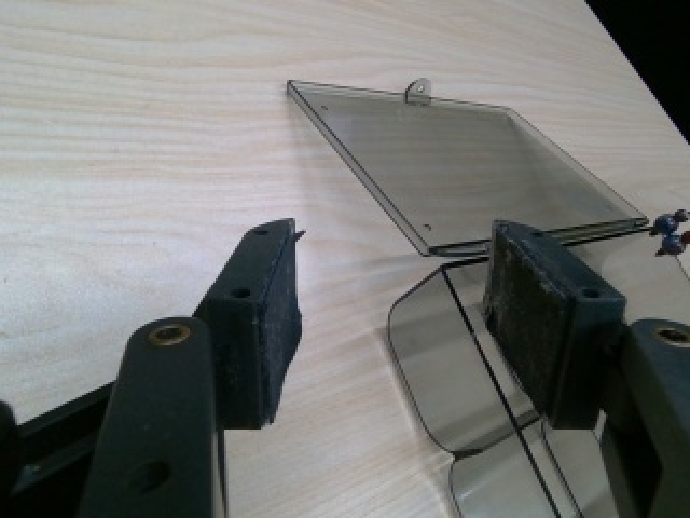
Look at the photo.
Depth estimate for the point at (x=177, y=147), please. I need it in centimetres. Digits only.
18.8
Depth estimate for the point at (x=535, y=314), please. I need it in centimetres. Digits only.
8.8
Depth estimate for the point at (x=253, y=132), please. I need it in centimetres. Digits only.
21.1
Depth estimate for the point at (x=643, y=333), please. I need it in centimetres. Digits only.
7.1
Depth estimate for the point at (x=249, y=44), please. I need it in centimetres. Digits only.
23.8
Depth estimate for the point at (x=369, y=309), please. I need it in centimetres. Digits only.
19.5
